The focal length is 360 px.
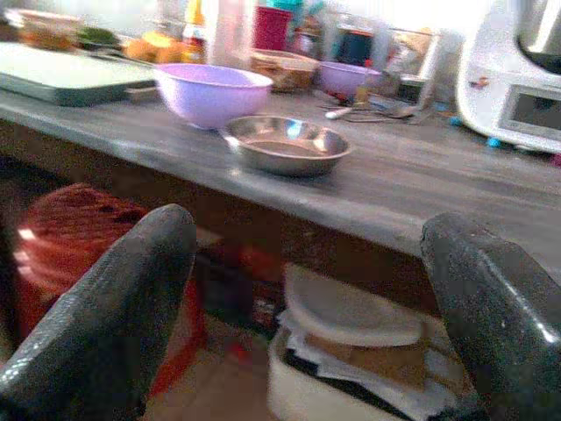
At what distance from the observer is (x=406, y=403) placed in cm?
60.4

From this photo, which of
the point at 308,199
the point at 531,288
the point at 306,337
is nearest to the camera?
the point at 531,288

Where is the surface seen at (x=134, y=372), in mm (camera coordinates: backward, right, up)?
(-65, -27, -30)

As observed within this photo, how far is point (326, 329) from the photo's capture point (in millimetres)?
670

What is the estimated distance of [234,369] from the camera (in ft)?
2.952

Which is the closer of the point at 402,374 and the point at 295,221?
the point at 295,221

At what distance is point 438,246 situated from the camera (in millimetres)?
88

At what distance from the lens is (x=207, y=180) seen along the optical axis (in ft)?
1.021

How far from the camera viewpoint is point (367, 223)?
0.877 feet

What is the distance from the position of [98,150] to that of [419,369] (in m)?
0.637

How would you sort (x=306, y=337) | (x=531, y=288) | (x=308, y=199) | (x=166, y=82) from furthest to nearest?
(x=306, y=337) → (x=166, y=82) → (x=308, y=199) → (x=531, y=288)

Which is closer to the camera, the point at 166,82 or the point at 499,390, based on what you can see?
the point at 499,390

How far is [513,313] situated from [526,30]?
2.077 ft

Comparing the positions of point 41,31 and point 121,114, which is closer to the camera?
point 121,114

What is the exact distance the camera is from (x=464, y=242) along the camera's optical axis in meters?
0.078

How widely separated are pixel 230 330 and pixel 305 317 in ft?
1.256

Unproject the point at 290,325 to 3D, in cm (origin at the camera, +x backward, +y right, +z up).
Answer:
(-71.1, 2.0, -23.9)

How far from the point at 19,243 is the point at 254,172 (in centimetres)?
48.8

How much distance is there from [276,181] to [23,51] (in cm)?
58.1

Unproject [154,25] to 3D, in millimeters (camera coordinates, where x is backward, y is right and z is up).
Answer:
(-986, -351, 503)

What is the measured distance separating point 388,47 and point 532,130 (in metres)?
0.338

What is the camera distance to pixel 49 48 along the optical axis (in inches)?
26.38

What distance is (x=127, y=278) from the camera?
6.5 centimetres
